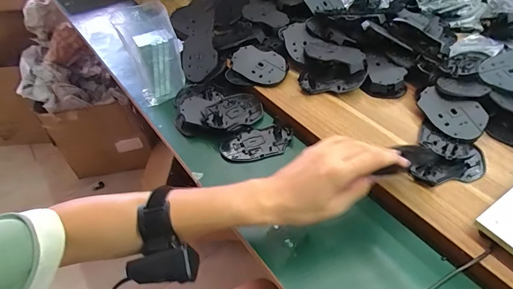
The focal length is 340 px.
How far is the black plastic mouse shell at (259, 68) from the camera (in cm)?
63.0
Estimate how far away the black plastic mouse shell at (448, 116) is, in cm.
53.0
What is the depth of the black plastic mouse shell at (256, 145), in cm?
55.0
